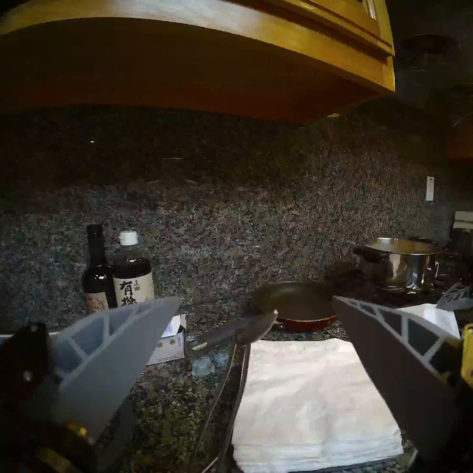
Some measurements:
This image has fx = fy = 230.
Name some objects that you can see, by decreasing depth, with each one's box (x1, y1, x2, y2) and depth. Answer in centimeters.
1. frying pan: [186, 281, 337, 351]; 53.0 cm
2. stainless steel pot: [354, 238, 439, 290]; 50.7 cm
3. dark glass bottle: [82, 224, 117, 314]; 39.1 cm
4. soy sauce bottle: [112, 231, 155, 306]; 38.5 cm
5. small white box: [146, 313, 186, 365]; 35.7 cm
6. white paper napkin stack: [232, 339, 403, 473]; 23.1 cm

